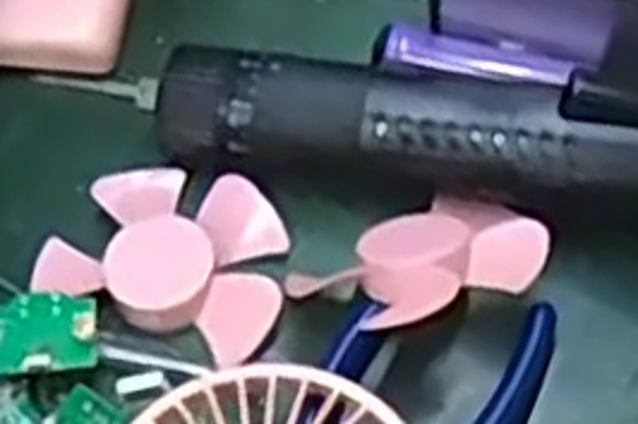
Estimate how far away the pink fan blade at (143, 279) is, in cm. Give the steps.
Edges: (48, 238), (273, 330)
True size ~ 7.0 cm
Size in the image = sqrt((273 - 48)**2 + (330 - 238)**2) = 243 px
Focal length ~ 1470 px
Distance = focal length * true size / size in the image = 1470 * 7.0 / 243 = 42.3 cm
